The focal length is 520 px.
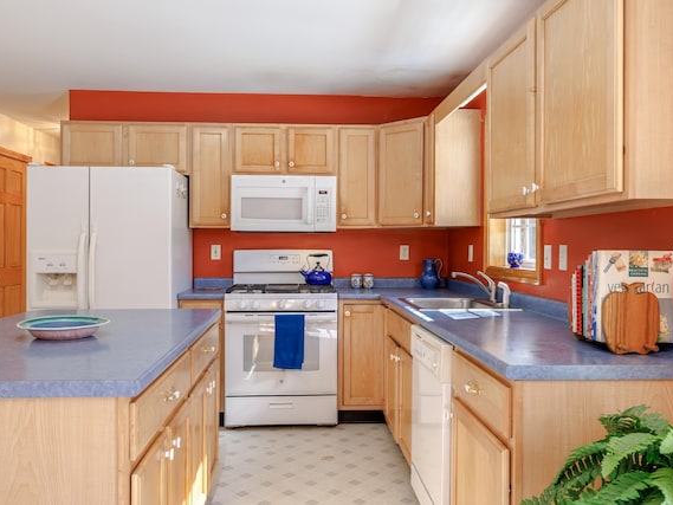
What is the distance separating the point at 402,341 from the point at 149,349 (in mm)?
1619

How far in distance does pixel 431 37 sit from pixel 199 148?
5.78 feet

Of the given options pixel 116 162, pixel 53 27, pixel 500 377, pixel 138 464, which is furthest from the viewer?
pixel 116 162

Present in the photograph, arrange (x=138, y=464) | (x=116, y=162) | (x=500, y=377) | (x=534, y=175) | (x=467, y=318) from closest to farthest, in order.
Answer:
(x=138, y=464) < (x=500, y=377) < (x=534, y=175) < (x=467, y=318) < (x=116, y=162)

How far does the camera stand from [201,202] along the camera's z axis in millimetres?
3747

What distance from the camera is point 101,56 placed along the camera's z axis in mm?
3285

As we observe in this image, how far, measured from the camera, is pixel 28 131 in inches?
217

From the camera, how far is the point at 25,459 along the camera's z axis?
1.21 m

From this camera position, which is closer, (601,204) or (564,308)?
(601,204)

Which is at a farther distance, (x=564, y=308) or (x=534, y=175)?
(x=564, y=308)

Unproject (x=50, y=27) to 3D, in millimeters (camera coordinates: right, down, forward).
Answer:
(-1593, -1251, 2889)

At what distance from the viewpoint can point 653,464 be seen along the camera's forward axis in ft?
3.21

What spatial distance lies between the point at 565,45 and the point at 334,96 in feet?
8.46

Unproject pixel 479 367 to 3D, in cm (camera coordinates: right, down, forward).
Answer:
(46, 37, 169)

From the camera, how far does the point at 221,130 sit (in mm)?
3724

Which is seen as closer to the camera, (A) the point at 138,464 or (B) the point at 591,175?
(A) the point at 138,464

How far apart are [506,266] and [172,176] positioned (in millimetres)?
2164

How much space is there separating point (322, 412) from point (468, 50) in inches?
98.3

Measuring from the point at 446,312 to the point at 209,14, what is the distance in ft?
6.38

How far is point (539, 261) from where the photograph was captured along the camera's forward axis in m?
2.59

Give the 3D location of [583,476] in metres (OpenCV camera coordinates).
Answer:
(0.50, 0.45, 1.04)

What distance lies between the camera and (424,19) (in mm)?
2715

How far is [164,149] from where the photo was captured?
3694mm
